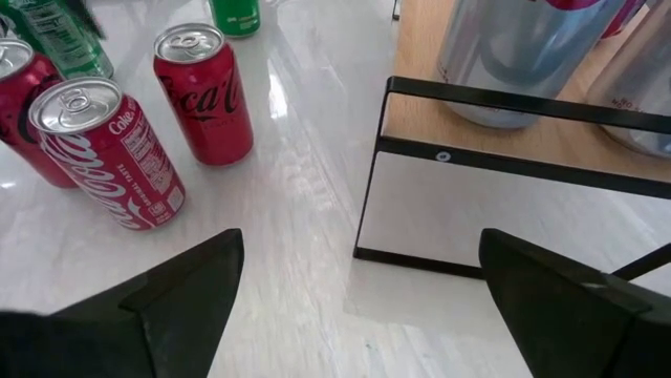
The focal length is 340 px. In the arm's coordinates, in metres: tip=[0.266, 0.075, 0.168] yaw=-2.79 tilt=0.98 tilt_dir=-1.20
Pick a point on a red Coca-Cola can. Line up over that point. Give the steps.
Red Coca-Cola can: pixel (194, 57)
Going straight down, the gripper lands at: (355, 350)
Offset right in the picture ~ -0.119 m
Offset up in the picture ~ 0.180 m
Picture right, in the arm's axes = (cos(yaw), sin(yaw)) = (cos(-2.79), sin(-2.79)) = (-0.939, -0.344)
Picture up, in the arm's axes = (-sin(yaw), cos(yaw)) = (0.344, -0.939)
Move = offset right * picture right + offset up * picture up = -0.119 * (-0.939, -0.344) + 0.180 * (0.344, -0.939) = (0.174, -0.128) m
New position = tip + move = (0.266, 0.075) + (0.174, -0.128) = (0.440, -0.053) m
Length of the move = sqrt(0.174**2 + (-0.128)**2) = 0.216 m
Lined up to begin with (within 0.02 m)? 0.216 >= 0.02, so no
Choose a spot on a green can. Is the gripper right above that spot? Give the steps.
Green can: pixel (236, 15)
Going straight down, the gripper lands at: (355, 350)
Offset right in the picture ~ -0.147 m
Offset up in the picture ~ 0.400 m
Picture right, in the arm's axes = (cos(yaw), sin(yaw)) = (cos(-2.79), sin(-2.79)) = (-0.939, -0.344)
Picture up, in the arm's axes = (-sin(yaw), cos(yaw)) = (0.344, -0.939)
Move = offset right * picture right + offset up * picture up = -0.147 * (-0.939, -0.344) + 0.400 * (0.344, -0.939) = (0.276, -0.325) m
New position = tip + move = (0.266, 0.075) + (0.276, -0.325) = (0.542, -0.250) m
Length of the move = sqrt(0.276**2 + (-0.325)**2) = 0.426 m
Lined up (within 0.02 m)? 0.426 >= 0.02, so no
